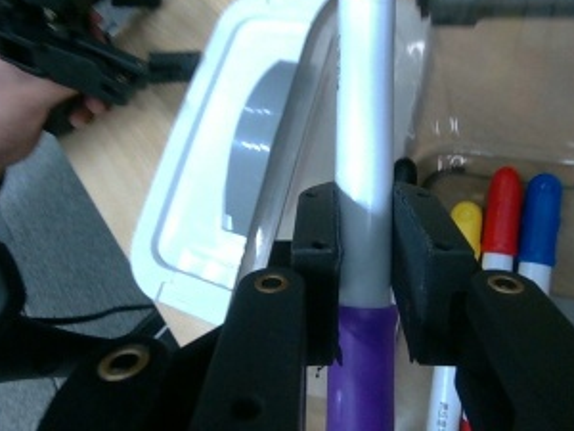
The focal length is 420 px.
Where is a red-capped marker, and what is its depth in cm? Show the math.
Location: (504, 196)
Opposite edges: (484, 217), (518, 220)
Span in the image = sqrt((518 - 484)^2 + (220 - 217)^2) = 34 px
Real span ≈ 1.7 cm
Depth = focal length * real span / span in the image = 420 * 1.7 / 34 = 21.0 cm
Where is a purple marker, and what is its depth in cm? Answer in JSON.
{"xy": [360, 378], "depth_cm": 9.3}
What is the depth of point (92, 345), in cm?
52.2
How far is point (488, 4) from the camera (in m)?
0.15
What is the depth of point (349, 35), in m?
0.11
